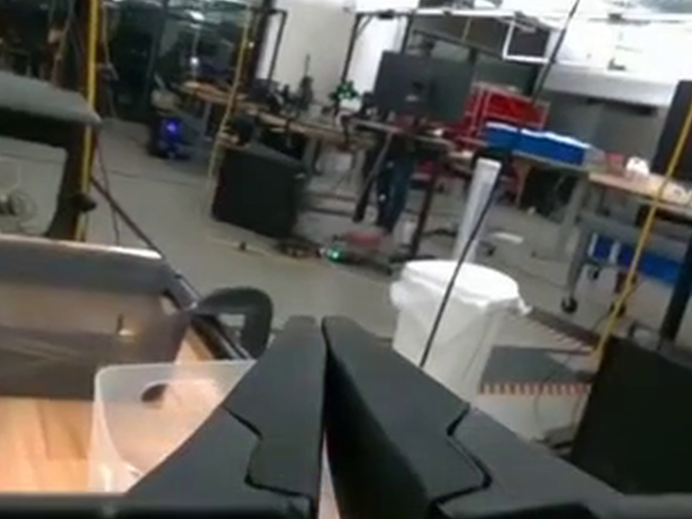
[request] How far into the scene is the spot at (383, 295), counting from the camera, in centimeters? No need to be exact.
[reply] approximately 453 centimeters
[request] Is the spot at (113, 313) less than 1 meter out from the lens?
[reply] yes
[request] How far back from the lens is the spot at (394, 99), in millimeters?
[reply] approximately 4838 millimeters
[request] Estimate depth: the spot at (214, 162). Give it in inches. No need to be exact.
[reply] approximately 216 inches
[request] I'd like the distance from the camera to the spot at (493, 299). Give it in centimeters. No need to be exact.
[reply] approximately 262 centimeters
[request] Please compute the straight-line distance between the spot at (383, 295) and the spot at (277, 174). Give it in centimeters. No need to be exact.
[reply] approximately 127 centimeters
